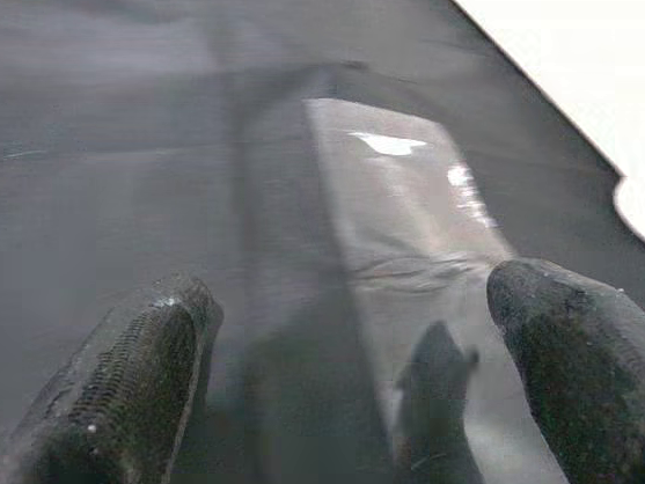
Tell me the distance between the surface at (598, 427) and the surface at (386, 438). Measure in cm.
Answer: approx. 5.2 cm
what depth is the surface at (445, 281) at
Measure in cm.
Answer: approx. 14.5 cm
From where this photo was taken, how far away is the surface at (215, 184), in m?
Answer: approx. 0.158 m
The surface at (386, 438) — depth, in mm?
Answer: approx. 111 mm
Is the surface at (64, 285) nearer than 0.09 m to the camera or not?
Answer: no
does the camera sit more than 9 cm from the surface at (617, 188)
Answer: yes
